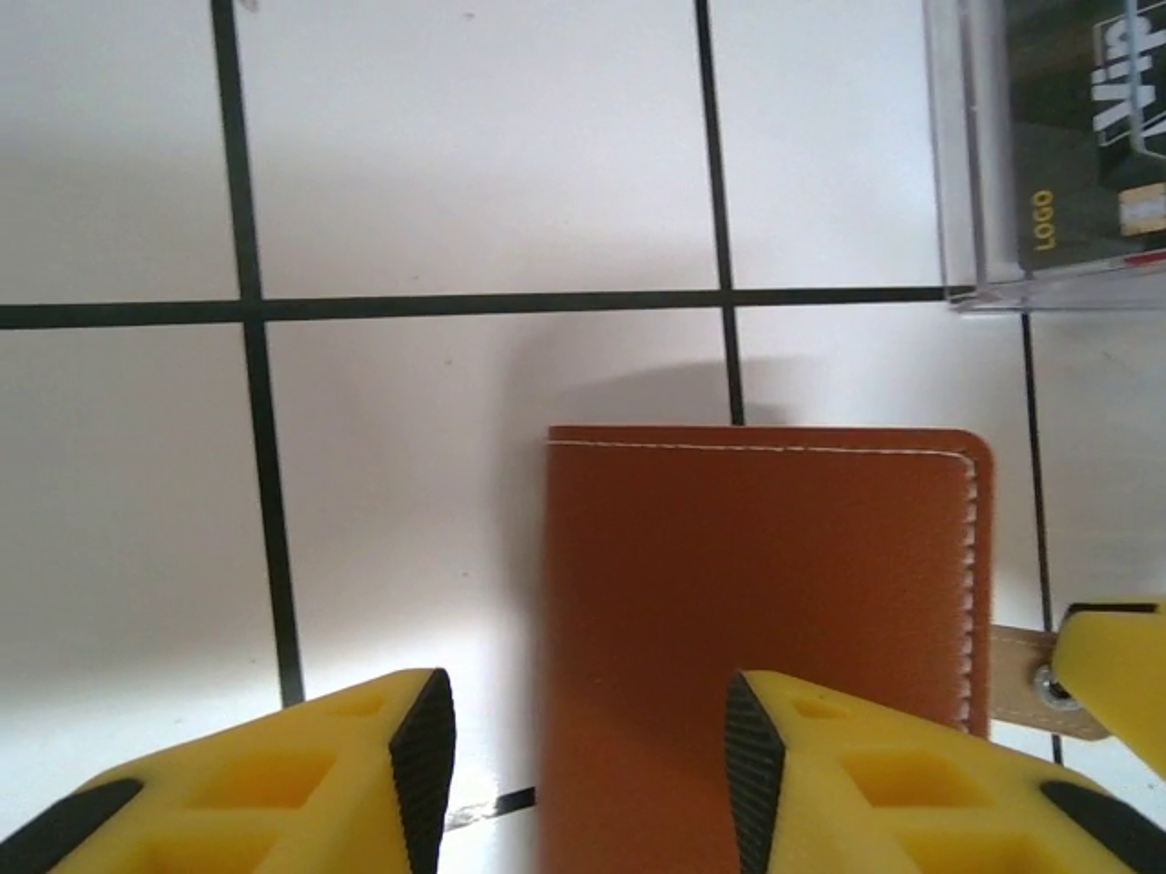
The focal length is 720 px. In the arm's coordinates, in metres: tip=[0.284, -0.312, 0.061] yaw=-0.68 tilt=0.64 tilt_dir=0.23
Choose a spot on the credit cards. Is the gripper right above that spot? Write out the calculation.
Credit cards: at (1075, 128)
Going straight down, the gripper lands at: (477, 621)
Offset right in the image ≈ 0.147 m
Offset up in the image ≈ 0.115 m
Image right, in the arm's axes = (cos(yaw), sin(yaw)) = (cos(-0.68), sin(-0.68)) = (0.778, -0.629)
Image up, in the arm's axes = (-sin(yaw), cos(yaw)) = (0.629, 0.778)
Move = offset right × image right + offset up × image up = 0.147 × (0.778, -0.629) + 0.115 × (0.629, 0.778) = (0.187, -0.003) m
Target = tip + move = (0.284, -0.312) + (0.187, -0.003) = (0.471, -0.315) m
Distance to move = √(0.187² + (-0.003)²) = 0.187 m
Lined up (within 0.02 m)? 0.187 ≥ 0.02, so no
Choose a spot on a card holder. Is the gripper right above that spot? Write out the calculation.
Card holder: at (766, 601)
Going straight down, the gripper lands at: (477, 621)
Offset right in the image ≈ 0.034 m
Offset up in the image ≈ 0.009 m
Image right, in the arm's axes = (cos(yaw), sin(yaw)) = (cos(-0.68), sin(-0.68)) = (0.778, -0.629)
Image up, in the arm's axes = (-sin(yaw), cos(yaw)) = (0.629, 0.778)
Move = offset right × image right + offset up × image up = 0.034 × (0.778, -0.629) + 0.009 × (0.629, 0.778) = (0.032, -0.014) m
Target = tip + move = (0.284, -0.312) + (0.032, -0.014) = (0.316, -0.326) m
Distance to move = √(0.032² + (-0.014)²) = 0.035 m
Lined up (within 0.02 m)? 0.035 ≥ 0.02, so no
